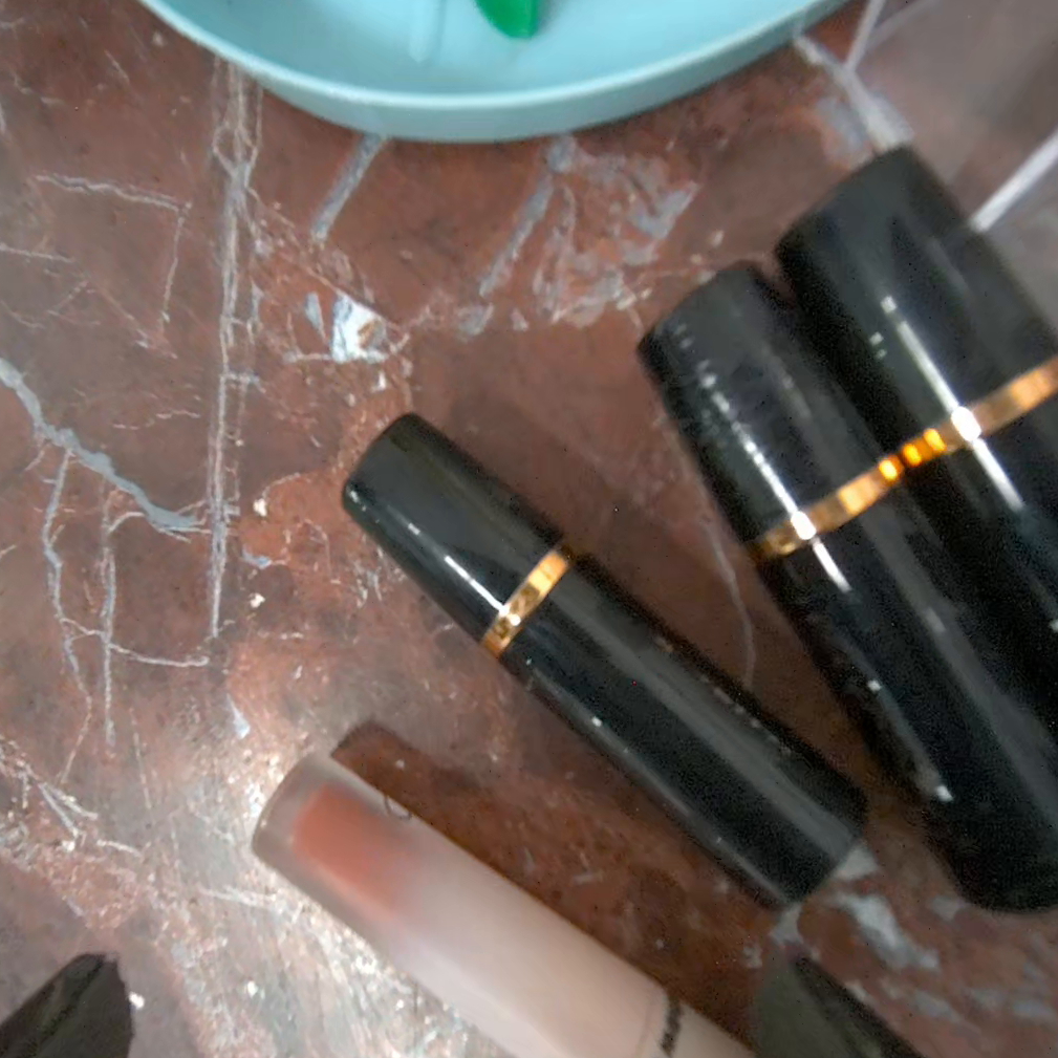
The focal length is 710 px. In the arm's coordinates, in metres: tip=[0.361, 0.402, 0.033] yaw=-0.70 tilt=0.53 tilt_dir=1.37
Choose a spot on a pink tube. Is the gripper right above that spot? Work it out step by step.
Pink tube: pixel (488, 951)
Where the gripper would land: (450, 966)
Gap right in the picture ≈ 0.005 m
Gap up in the picture ≈ 0.003 m
Picture right, in the arm's axes = (cos(yaw), sin(yaw)) = (cos(-0.70), sin(-0.70)) = (0.765, -0.644)
Picture up, in the arm's axes = (-sin(yaw), cos(yaw)) = (0.644, 0.765)
Move = gap right × picture right + gap up × picture up = 0.005 × (0.765, -0.644) + 0.003 × (0.644, 0.765) = (0.006, -0.001) m
New position = tip + move = (0.361, 0.402) + (0.006, -0.001) = (0.367, 0.401) m
Distance to move = √(0.006² + (-0.001)²) = 0.006 m
Lined up (within 0.02 m)? 0.006 < 0.02, so yes
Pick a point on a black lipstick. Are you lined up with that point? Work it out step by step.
Black lipstick: pixel (600, 657)
Where the gripper would land: (450, 966)
Gap right in the picture ≈ 0.020 m
Gap up in the picture ≈ 0.042 m
Picture right, in the arm's axes = (cos(yaw), sin(yaw)) = (cos(-0.70), sin(-0.70)) = (0.765, -0.644)
Picture up, in the arm's axes = (-sin(yaw), cos(yaw)) = (0.644, 0.765)
Move = gap right × picture right + gap up × picture up = 0.020 × (0.765, -0.644) + 0.042 × (0.644, 0.765) = (0.042, 0.019) m
New position = tip + move = (0.361, 0.402) + (0.042, 0.019) = (0.403, 0.421) m
Distance to move = √(0.042² + 0.019²) = 0.046 m
Lined up (within 0.02 m)? 0.046 ≥ 0.02, so no
